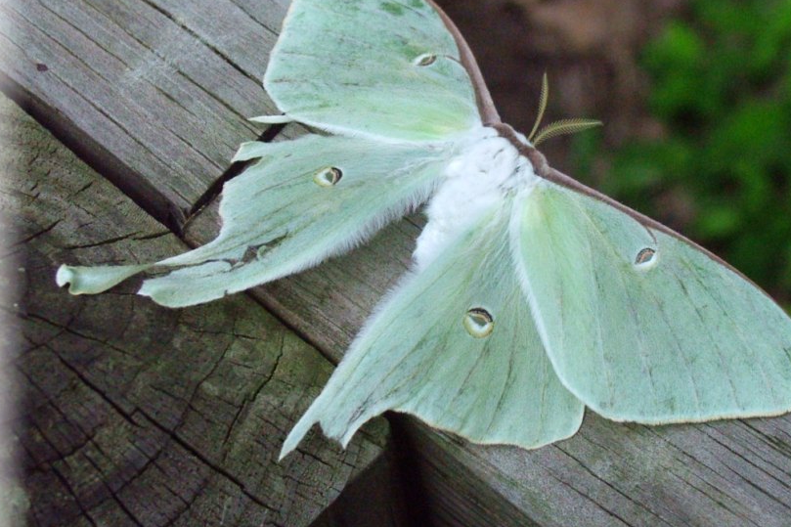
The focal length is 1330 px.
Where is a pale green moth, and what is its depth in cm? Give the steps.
Position in the image: (483, 246)
Edge pixels: (267, 120), (790, 409)
Apparent size = √((790 − 267)² + (409 − 120)²) = 598 px
Actual size ≈ 10.0 cm
Distance = focal length × actual size ÷ apparent size = 1330 × 10.0 ÷ 598 = 22.2 cm
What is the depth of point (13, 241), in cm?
20.2
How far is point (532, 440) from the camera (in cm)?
20.6
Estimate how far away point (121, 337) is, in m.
0.199
